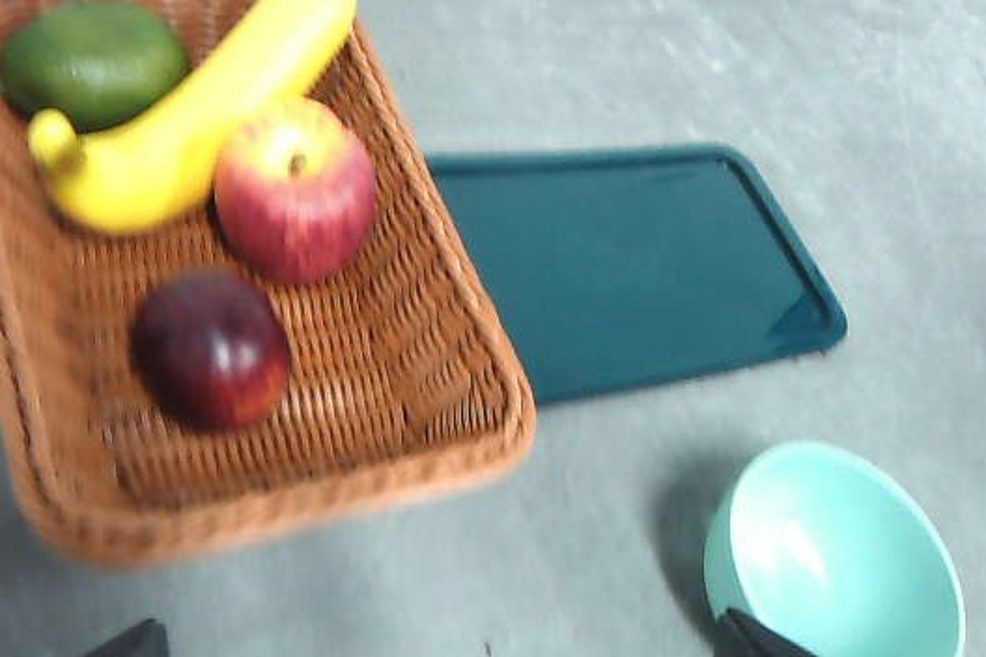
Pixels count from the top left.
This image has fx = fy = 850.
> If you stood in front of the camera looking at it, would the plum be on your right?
yes
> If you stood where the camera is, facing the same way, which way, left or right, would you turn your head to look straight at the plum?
left
